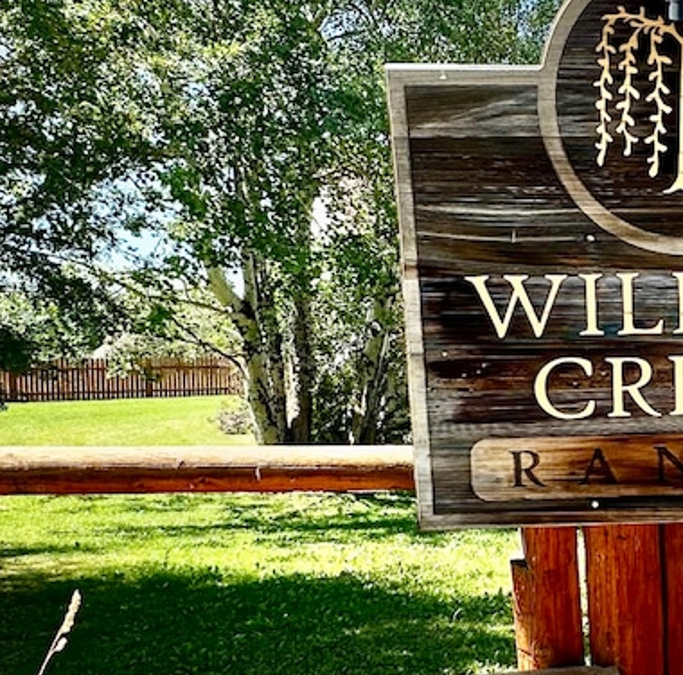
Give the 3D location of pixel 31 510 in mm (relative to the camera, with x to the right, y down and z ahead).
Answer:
(-3417, 1927, 10746)

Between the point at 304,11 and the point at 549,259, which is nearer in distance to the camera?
the point at 549,259

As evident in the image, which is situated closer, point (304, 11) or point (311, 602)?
point (311, 602)

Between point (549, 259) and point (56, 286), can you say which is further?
point (56, 286)

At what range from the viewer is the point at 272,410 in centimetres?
1271

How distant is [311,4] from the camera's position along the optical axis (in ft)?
37.0

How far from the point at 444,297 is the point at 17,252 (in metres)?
4.66

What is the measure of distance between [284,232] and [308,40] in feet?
7.51

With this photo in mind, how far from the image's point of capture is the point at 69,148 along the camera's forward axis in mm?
6223

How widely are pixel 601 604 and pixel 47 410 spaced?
2171 centimetres

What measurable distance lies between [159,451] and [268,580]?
4154 mm

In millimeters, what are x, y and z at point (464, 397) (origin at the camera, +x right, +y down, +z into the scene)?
(308, 151, 2318)

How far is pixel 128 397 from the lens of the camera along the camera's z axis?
2664cm

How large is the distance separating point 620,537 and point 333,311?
9.97m

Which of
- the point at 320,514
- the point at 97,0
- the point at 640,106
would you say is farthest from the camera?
the point at 320,514

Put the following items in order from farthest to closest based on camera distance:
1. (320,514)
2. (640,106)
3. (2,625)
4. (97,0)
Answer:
(320,514), (97,0), (2,625), (640,106)

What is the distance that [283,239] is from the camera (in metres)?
9.83

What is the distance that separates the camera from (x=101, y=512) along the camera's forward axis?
1078 cm

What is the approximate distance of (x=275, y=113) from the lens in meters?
10.4

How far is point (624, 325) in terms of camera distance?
7.46 feet

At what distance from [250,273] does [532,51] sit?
18.1 ft

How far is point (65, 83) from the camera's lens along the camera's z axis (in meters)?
6.56

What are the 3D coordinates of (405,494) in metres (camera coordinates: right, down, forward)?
(0.86, 2.10, 12.46)
